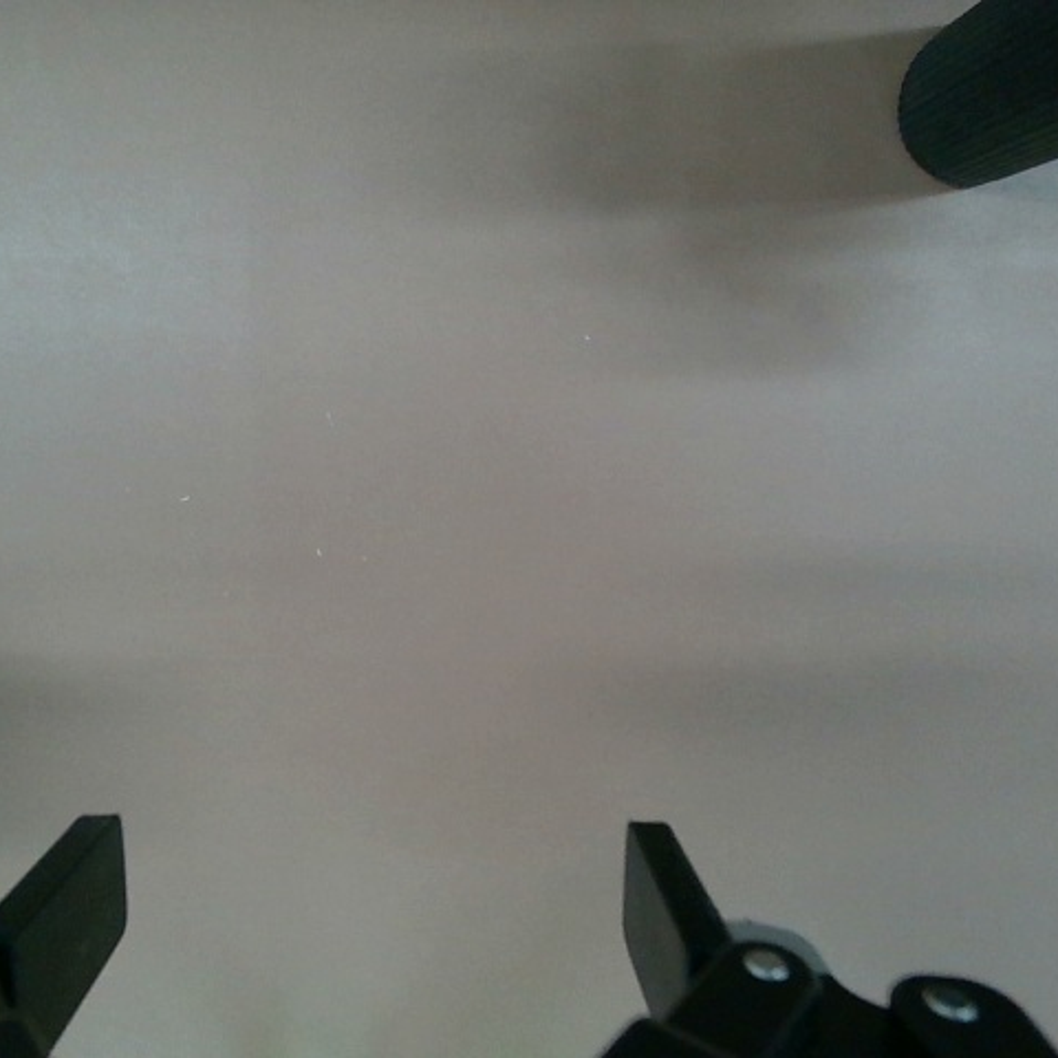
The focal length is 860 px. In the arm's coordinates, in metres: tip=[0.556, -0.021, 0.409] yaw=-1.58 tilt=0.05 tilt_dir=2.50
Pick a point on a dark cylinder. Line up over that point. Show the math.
Dark cylinder: at (1030, 82)
Going straight down, the gripper lands at: (434, 527)
Offset right in the picture ≈ 0.280 m
Offset up in the picture ≈ 0.225 m
Picture right, in the arm's axes = (cos(yaw), sin(yaw)) = (cos(-1.58), sin(-1.58)) = (-0.009, -1.000)
Picture up, in the arm's axes = (-sin(yaw), cos(yaw)) = (1.000, -0.009)
Move = offset right × picture right + offset up × picture up = 0.280 × (-0.009, -1.000) + 0.225 × (1.000, -0.009) = (0.222, -0.282) m
New position = tip + move = (0.556, -0.021) + (0.222, -0.282) = (0.778, -0.303) m
Distance to move = √(0.222² + (-0.282)²) = 0.359 m
Lined up to begin with (within 0.02 m)? 0.359 ≥ 0.02, so no
